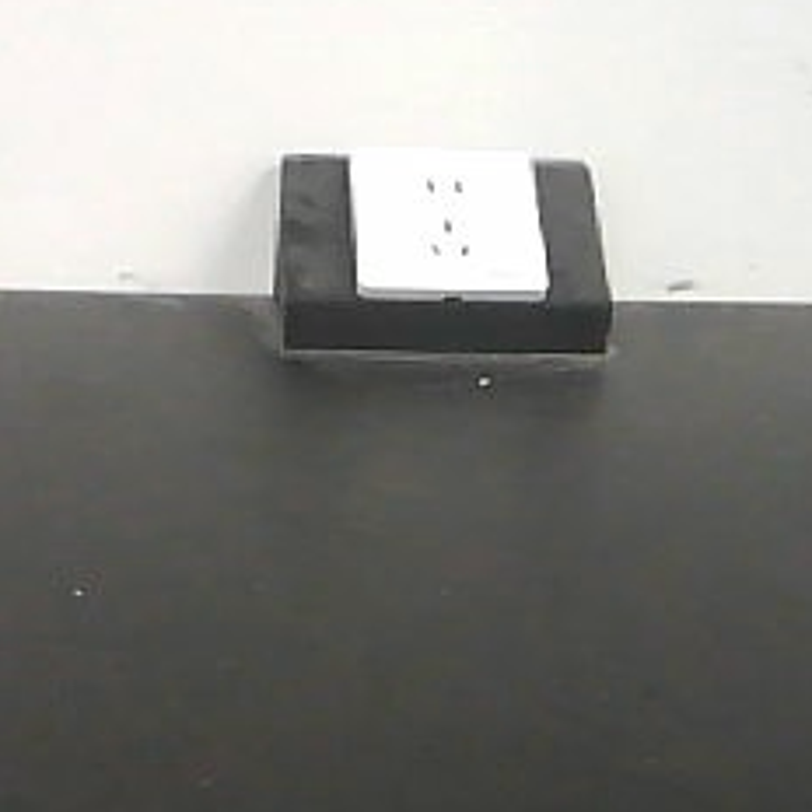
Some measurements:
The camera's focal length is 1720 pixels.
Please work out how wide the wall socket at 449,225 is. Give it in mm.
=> approximately 85 millimetres
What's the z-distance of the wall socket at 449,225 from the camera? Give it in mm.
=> approximately 781 millimetres
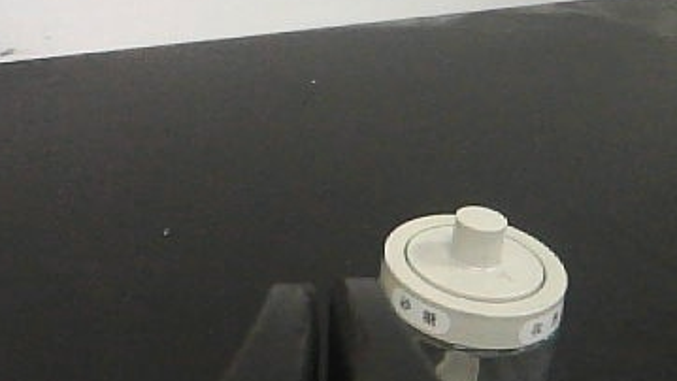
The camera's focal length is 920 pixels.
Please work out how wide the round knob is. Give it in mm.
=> approximately 20 millimetres
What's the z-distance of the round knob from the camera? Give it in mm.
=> approximately 386 millimetres
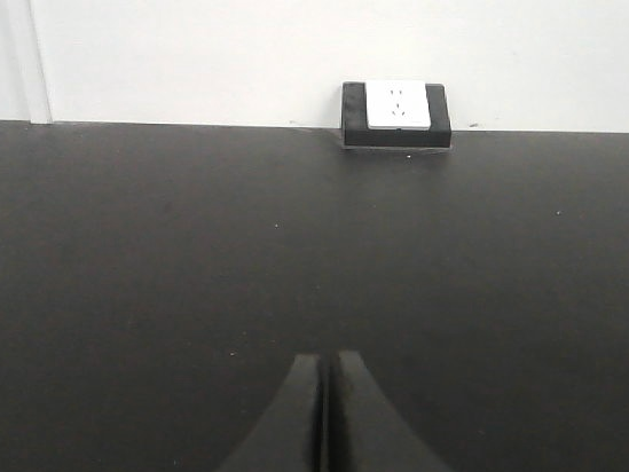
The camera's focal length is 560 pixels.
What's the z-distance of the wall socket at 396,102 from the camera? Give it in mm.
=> approximately 778 millimetres
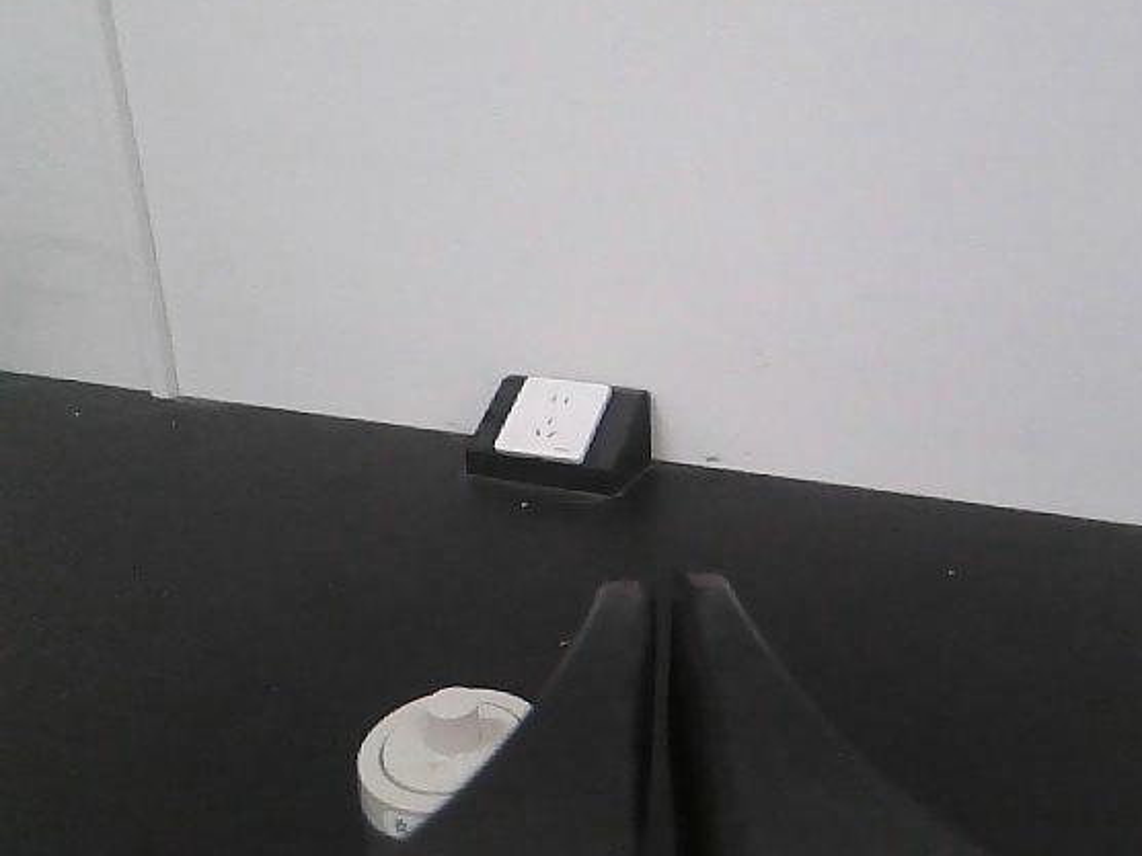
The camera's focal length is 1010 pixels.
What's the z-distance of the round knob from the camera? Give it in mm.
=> approximately 423 millimetres
